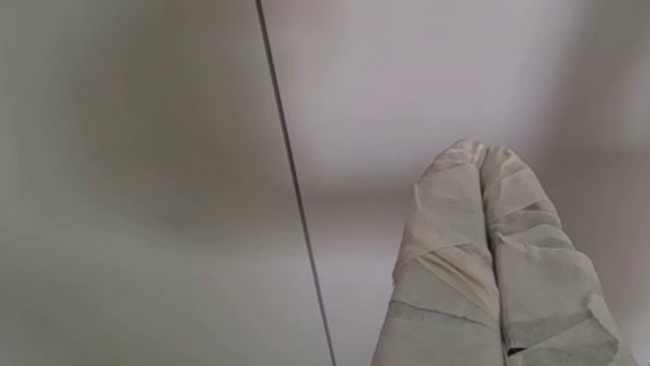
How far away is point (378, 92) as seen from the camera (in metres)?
0.573

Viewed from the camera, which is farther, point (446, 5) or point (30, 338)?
point (30, 338)

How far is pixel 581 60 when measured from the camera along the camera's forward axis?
54.8 centimetres

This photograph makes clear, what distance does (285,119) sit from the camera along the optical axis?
0.594 metres

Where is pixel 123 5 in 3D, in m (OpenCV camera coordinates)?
(-0.150, -0.133, 0.517)

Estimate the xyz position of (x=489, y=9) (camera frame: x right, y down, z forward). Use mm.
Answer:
(131, -141, 516)

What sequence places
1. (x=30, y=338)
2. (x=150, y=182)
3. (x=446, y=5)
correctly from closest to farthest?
1. (x=446, y=5)
2. (x=150, y=182)
3. (x=30, y=338)

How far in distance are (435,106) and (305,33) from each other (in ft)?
0.442

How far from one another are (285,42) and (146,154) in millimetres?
175

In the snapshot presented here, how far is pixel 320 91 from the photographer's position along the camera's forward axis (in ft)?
1.881

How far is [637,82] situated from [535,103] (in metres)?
0.095

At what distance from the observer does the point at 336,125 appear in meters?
0.598

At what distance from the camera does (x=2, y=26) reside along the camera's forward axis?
0.528 meters

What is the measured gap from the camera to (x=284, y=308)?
797 millimetres

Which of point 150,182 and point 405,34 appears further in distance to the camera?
point 150,182

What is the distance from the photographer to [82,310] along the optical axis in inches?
30.66

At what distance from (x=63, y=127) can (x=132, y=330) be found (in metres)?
0.311
